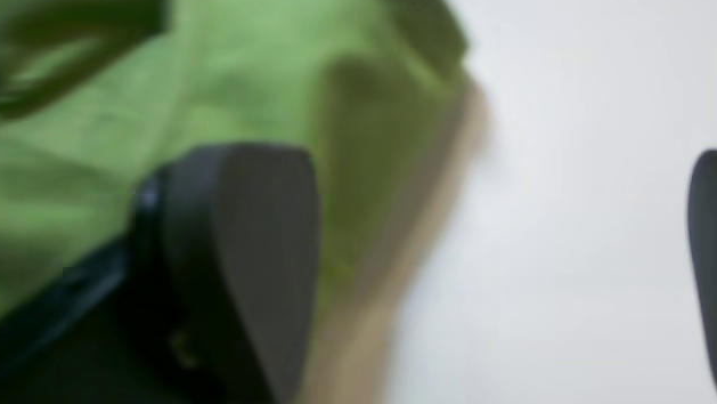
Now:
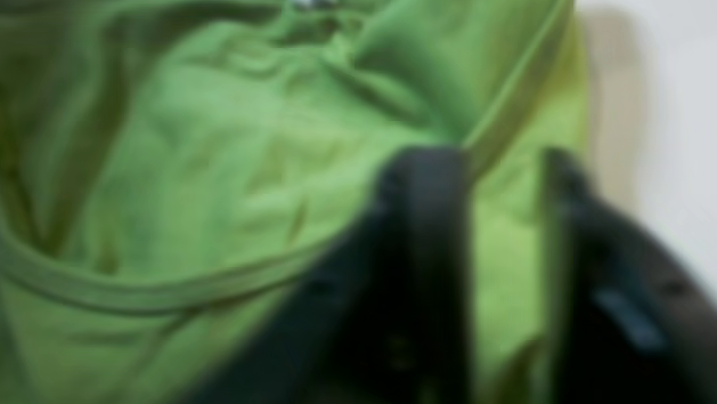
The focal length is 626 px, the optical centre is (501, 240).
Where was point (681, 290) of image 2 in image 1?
on the gripper
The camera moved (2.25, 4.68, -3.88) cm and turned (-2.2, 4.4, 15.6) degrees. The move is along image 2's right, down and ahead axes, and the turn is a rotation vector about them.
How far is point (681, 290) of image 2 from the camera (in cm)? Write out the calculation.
Match in image 1: it moves with the camera, so can't triangulate
Depth by eye ≈ 8.2 cm
